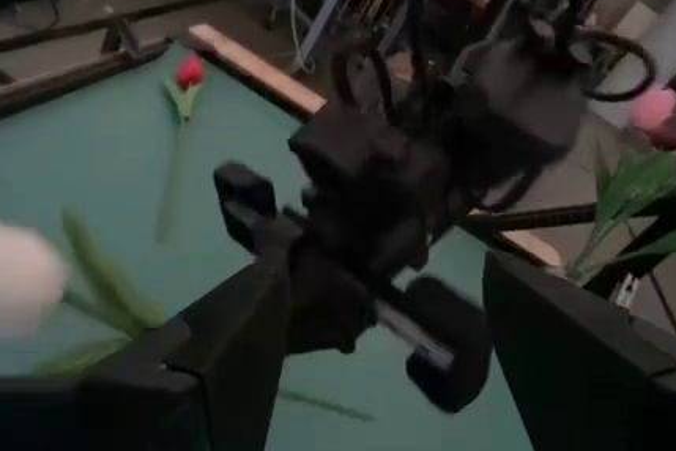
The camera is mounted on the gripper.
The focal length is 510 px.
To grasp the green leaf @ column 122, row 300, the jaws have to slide left.
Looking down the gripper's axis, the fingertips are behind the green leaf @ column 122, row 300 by 25.7 centimetres.
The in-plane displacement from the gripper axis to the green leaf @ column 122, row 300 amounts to 19.0 centimetres to the left and 17.0 centimetres down.
